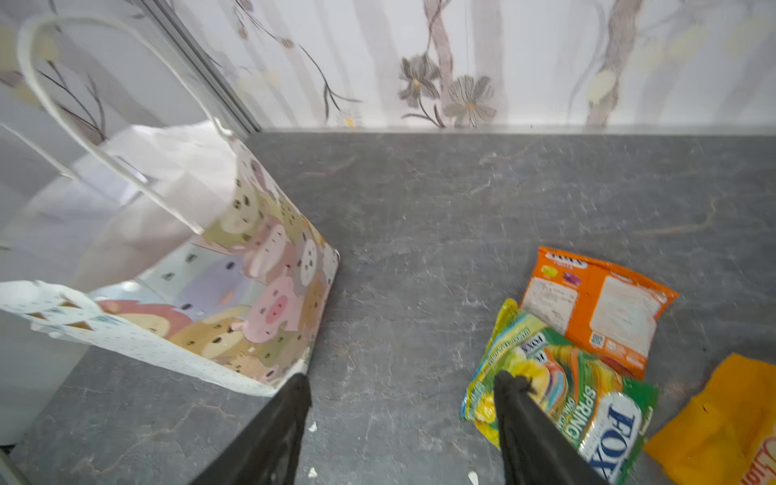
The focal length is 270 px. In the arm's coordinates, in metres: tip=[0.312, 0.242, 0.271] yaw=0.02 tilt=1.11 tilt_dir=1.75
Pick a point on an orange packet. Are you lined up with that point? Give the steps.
Orange packet: at (601, 306)
Spot straight below the gripper: (466, 424)
Gap right in the image ≈ 0.159 m
Gap up in the image ≈ 0.095 m
Image right, in the arm's axes = (cos(yaw), sin(yaw)) = (cos(0.02), sin(0.02)) = (1.000, 0.020)
Image up, in the arm's axes = (-sin(yaw), cos(yaw)) = (-0.020, 1.000)
Move = gap right × image right + gap up × image up = 0.159 × (1.000, 0.020) + 0.095 × (-0.020, 1.000) = (0.157, 0.098) m
Goal = tip + move = (0.312, 0.242) + (0.157, 0.098) = (0.469, 0.340) m
Length of the move = √(0.157² + 0.098²) = 0.185 m
Lined up (within 0.02 m)? 0.185 ≥ 0.02, so no
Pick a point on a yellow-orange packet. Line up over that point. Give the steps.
Yellow-orange packet: at (722, 420)
Spot straight below the gripper: (466, 424)
Gap right in the image ≈ 0.220 m
Gap up in the image ≈ -0.002 m
Image right, in the arm's axes = (cos(yaw), sin(yaw)) = (cos(0.02), sin(0.02)) = (1.000, 0.020)
Image up, in the arm's axes = (-sin(yaw), cos(yaw)) = (-0.020, 1.000)
Move = gap right × image right + gap up × image up = 0.220 × (1.000, 0.020) + (-0.002) × (-0.020, 1.000) = (0.220, 0.002) m
Goal = tip + move = (0.312, 0.242) + (0.220, 0.002) = (0.532, 0.244) m
Length of the move = √(0.220² + 0.002²) = 0.220 m
Lined up already (within 0.02 m)? 0.220 ≥ 0.02, so no
